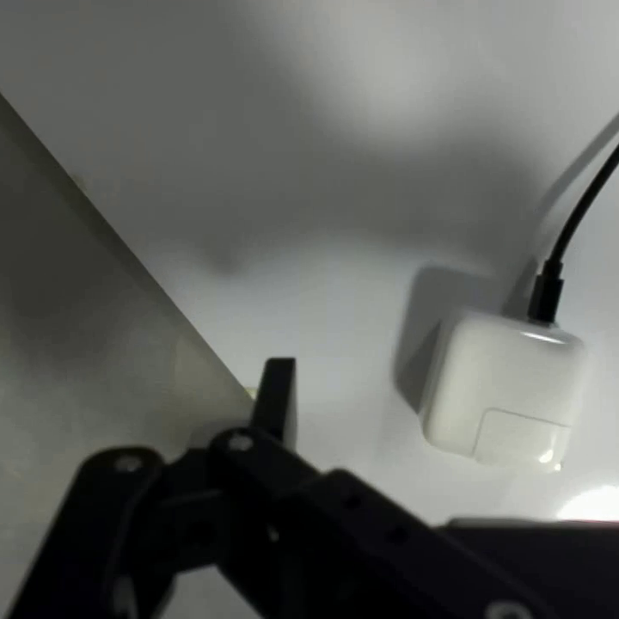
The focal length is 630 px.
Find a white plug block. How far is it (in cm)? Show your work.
Location: (505, 381)
Opposite edges: (428, 377), (578, 405)
Apparent span = sqrt((578 - 428)^2 + (405 - 377)^2) = 153 px
Actual span ≈ 4.7 cm
Distance = focal length * actual span / apparent span = 630 * 4.7 / 153 = 19.4 cm
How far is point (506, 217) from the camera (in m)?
0.218
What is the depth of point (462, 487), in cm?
23.0
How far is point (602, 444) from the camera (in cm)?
22.5
